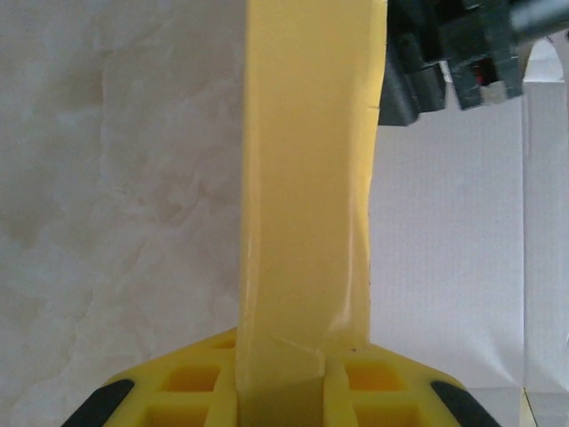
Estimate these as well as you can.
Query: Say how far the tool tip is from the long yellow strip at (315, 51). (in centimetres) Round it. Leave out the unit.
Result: 7
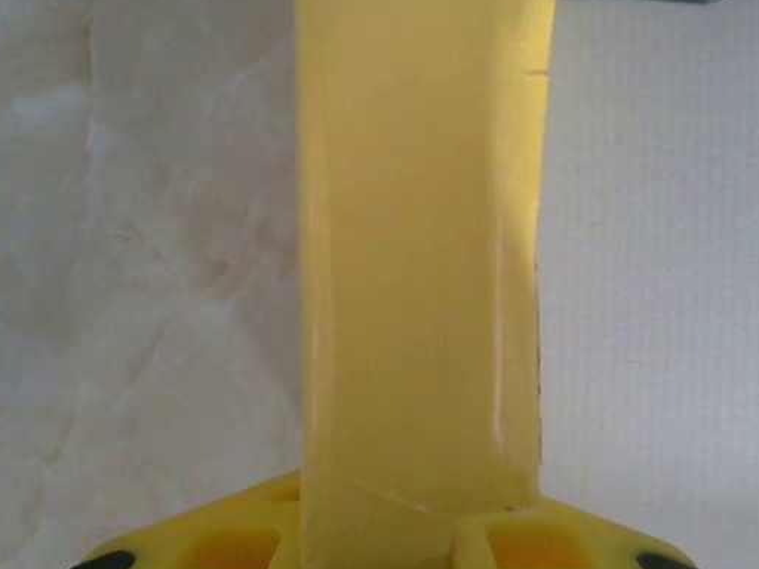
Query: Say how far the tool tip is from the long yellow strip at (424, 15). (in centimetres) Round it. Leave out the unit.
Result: 7
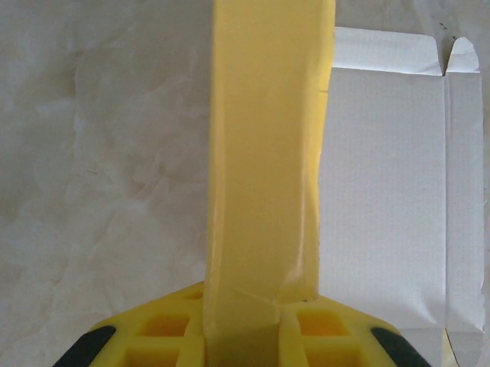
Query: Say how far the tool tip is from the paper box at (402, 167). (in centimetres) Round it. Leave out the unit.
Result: 18
